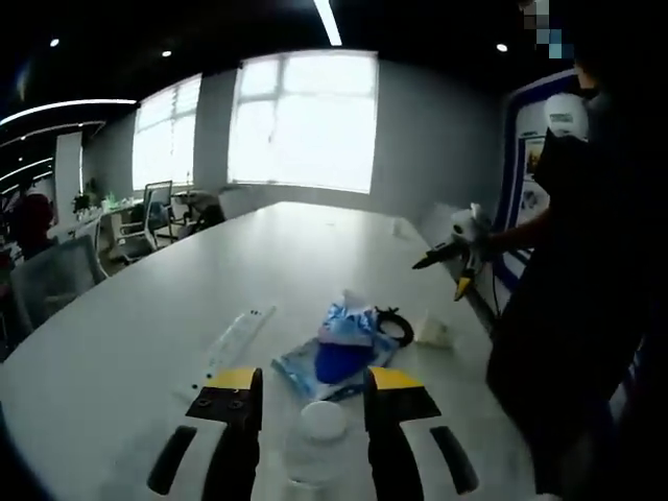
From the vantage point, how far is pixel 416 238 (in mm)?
1140

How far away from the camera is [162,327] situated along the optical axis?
394 mm

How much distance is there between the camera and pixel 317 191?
236.6cm

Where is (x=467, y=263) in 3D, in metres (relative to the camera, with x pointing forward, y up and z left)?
(0.385, 0.004, -0.297)

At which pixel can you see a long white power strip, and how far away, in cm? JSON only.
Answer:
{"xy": [238, 336], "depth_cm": 41.2}

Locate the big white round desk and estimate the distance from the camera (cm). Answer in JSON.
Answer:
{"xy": [157, 333], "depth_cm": 37.3}

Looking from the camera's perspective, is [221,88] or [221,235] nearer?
[221,235]

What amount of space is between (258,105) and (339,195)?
5.196 ft

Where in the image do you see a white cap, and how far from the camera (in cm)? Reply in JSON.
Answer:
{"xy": [325, 419], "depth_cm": 26.9}

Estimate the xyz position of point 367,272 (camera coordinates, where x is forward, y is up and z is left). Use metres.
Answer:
(0.710, -0.024, -0.147)

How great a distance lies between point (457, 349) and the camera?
0.398m

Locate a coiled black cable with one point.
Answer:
[396,325]

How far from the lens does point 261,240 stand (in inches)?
36.34

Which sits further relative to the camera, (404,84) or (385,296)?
(404,84)

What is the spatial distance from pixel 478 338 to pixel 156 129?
4.605 metres

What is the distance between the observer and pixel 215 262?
70.5cm

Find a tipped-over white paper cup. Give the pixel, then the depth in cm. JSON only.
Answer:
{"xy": [433, 332], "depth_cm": 42.0}

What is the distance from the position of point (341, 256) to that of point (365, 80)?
223.0 centimetres

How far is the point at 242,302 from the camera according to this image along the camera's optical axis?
0.521 metres

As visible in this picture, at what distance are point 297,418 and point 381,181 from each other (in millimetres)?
2238

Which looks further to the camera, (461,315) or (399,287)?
(399,287)

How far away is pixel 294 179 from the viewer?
7.978ft
